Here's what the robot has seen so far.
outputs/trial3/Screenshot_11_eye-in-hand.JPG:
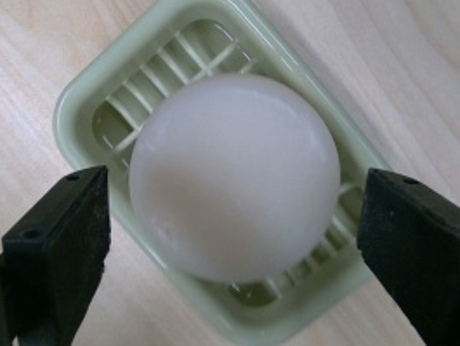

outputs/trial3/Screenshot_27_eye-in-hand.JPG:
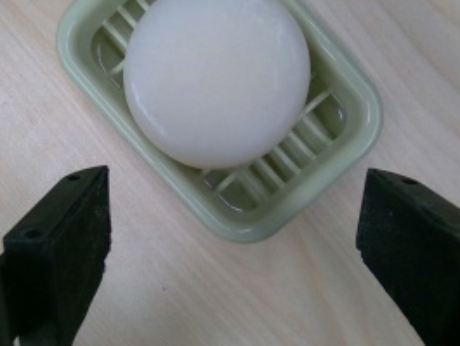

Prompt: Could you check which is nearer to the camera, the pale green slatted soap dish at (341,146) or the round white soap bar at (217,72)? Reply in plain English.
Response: Comparing the pale green slatted soap dish at (341,146) with the round white soap bar at (217,72), the nearer to the camera is the round white soap bar.

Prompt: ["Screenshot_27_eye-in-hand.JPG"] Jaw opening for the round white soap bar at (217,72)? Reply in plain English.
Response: A grasp on the round white soap bar at (217,72) requires a jaw opening of about 6.3 centimeters.

